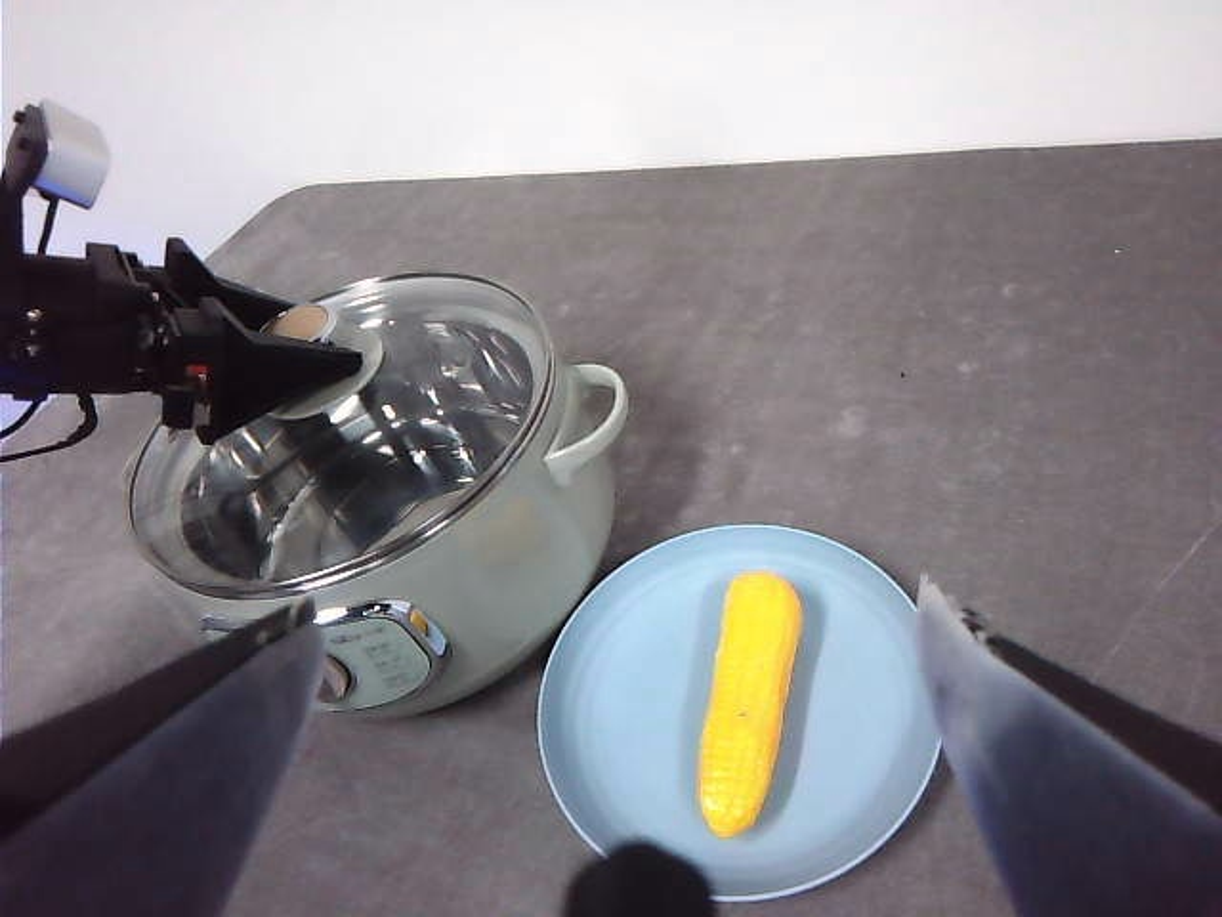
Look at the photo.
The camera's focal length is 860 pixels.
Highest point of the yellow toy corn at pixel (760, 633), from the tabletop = 1.5 inches.
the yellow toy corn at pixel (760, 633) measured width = 1.4 inches.
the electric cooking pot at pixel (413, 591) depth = 15.8 inches.
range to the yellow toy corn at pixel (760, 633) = 16.7 inches.
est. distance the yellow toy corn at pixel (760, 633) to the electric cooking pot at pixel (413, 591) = 6.6 inches.
